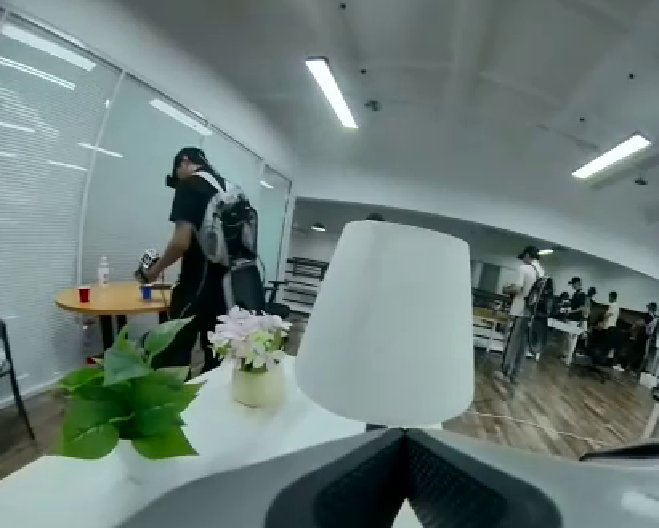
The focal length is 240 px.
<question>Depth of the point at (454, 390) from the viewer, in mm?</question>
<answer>175 millimeters</answer>
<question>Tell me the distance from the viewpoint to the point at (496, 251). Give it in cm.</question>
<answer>411.7 centimeters</answer>
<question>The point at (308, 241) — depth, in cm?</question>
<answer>531.3 centimeters</answer>
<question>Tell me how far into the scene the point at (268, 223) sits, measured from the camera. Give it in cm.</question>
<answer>383.5 centimeters</answer>
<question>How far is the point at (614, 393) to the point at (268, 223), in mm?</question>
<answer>5672 millimeters</answer>
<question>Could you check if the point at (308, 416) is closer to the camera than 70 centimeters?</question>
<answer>yes</answer>
